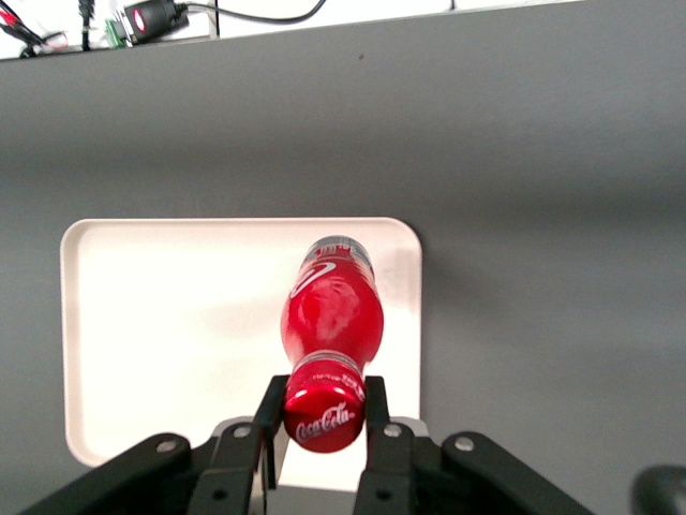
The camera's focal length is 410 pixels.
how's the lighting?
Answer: Bright on the pale areas, dimmer on the grey
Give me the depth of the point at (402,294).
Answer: 38.9 centimetres
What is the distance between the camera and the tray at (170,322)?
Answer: 42.5 centimetres
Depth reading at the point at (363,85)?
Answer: 38.9 centimetres
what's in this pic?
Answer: A black gripper is at the cap end of a red Coca-Cola bottle over a pale, rounded rectangular tray on a grey surface, with some cables at the top edge.
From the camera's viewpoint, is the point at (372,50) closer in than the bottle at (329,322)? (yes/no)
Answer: No
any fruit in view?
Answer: No, there's no fruit in view.
